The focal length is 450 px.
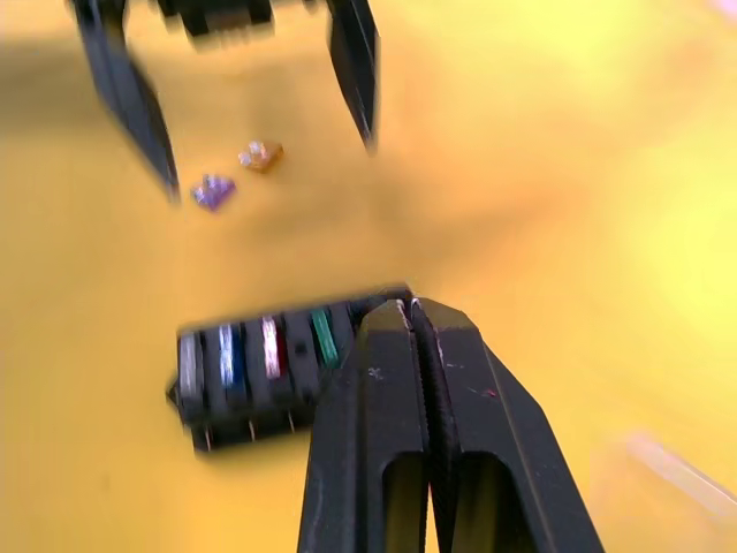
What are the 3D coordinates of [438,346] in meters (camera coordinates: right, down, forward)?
(0.011, 0.012, 0.072)

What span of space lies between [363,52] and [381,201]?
0.077m

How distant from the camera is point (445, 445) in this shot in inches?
2.36

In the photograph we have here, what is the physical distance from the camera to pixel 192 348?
0.533 feet

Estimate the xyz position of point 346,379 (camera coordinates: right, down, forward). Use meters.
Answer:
(-0.003, 0.016, 0.069)

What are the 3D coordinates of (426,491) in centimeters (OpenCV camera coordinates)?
(0.8, 2.9, 5.9)

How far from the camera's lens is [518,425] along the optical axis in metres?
0.062

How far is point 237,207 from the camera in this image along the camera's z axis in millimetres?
232

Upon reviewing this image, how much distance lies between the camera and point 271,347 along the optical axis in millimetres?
163

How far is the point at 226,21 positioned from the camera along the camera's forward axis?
17.7 cm

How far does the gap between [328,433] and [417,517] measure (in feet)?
0.053

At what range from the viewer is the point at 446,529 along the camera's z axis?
0.208ft

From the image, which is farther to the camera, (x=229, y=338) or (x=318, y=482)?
(x=229, y=338)

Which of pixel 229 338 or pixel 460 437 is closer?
pixel 460 437

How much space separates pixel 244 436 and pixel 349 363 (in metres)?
0.110

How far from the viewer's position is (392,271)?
210 mm

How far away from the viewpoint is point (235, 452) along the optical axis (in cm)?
17.4

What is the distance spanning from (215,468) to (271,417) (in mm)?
36

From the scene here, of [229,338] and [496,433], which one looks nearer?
[496,433]

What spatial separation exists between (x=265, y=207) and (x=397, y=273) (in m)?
0.078

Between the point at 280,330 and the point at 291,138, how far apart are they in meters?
0.128
